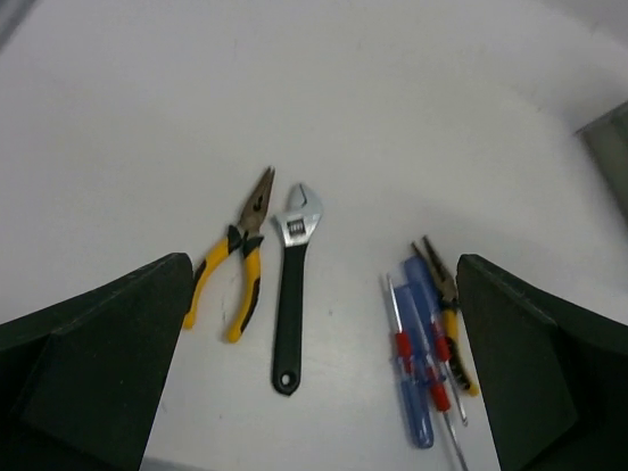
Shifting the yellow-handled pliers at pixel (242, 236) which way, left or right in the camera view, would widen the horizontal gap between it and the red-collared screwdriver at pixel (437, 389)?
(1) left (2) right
(1) left
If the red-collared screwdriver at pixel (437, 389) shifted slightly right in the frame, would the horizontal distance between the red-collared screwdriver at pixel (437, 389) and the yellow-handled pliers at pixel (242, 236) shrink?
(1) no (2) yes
(1) no
